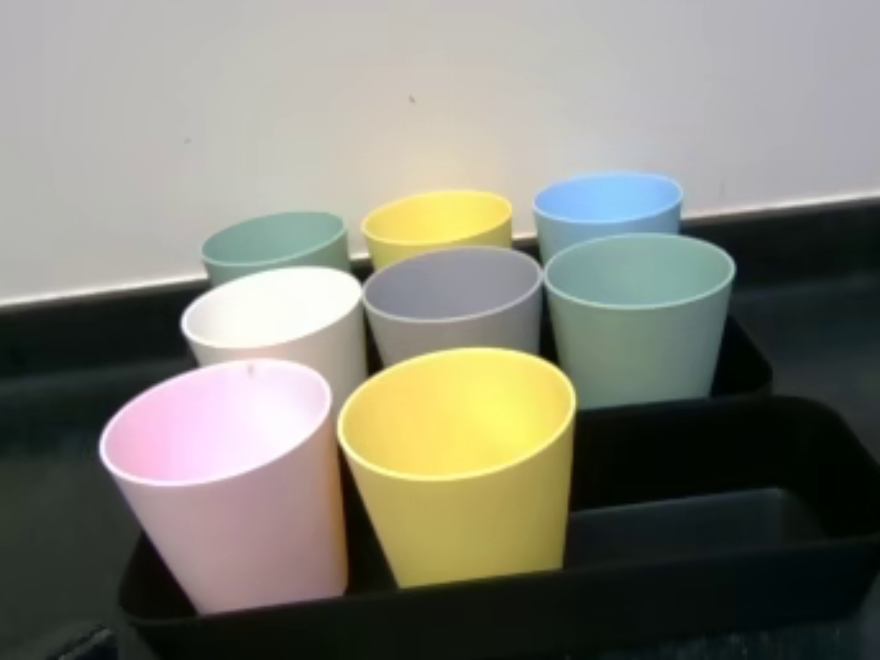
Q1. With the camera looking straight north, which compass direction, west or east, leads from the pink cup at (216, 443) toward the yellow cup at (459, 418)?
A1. east

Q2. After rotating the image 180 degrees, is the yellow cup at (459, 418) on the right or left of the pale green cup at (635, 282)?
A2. right

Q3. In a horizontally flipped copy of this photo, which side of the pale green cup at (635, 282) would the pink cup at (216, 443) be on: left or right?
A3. right

